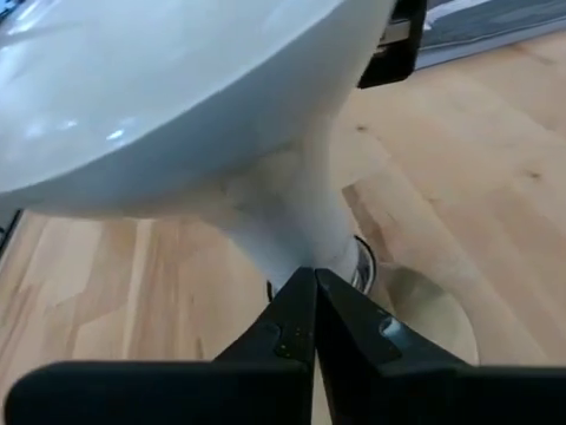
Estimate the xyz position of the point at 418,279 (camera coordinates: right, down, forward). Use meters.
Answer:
(0.071, 0.035, 0.202)

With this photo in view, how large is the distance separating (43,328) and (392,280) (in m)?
0.271

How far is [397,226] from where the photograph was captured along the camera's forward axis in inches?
9.17

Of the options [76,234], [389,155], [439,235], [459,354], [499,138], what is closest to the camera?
[459,354]

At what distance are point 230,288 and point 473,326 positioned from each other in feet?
0.470

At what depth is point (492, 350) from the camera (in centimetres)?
16.8

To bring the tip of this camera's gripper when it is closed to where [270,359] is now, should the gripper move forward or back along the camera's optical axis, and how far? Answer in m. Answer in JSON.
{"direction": "back", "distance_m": 0.052}

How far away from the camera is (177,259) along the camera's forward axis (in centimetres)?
29.2

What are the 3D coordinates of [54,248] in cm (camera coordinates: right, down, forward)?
(-22.8, 3.6, 37.7)

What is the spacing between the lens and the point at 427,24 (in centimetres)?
36.9

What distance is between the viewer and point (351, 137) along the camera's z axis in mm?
310

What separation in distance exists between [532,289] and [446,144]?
118mm

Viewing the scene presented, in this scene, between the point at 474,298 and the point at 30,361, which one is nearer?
the point at 474,298

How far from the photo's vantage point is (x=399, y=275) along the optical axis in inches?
8.18

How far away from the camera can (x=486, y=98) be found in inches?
10.96

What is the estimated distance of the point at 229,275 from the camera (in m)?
0.260

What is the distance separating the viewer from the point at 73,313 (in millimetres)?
297

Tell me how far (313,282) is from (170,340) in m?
0.180

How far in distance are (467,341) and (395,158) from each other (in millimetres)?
140

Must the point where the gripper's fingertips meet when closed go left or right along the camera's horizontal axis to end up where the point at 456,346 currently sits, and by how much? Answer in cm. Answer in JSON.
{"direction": "right", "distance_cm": 6.9}

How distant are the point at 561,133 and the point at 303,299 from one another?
23.1 centimetres

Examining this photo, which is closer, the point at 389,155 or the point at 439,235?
the point at 439,235

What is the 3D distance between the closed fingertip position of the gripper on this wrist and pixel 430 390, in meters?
0.067

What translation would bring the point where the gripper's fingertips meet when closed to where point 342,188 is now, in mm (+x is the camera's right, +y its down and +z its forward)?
(34, -36, 165)

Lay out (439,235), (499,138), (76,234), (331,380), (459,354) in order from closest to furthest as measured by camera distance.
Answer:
1. (331,380)
2. (459,354)
3. (439,235)
4. (499,138)
5. (76,234)

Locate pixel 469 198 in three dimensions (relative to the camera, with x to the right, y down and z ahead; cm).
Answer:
(11.0, -0.8, 22.6)

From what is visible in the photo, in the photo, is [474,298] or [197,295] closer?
[474,298]
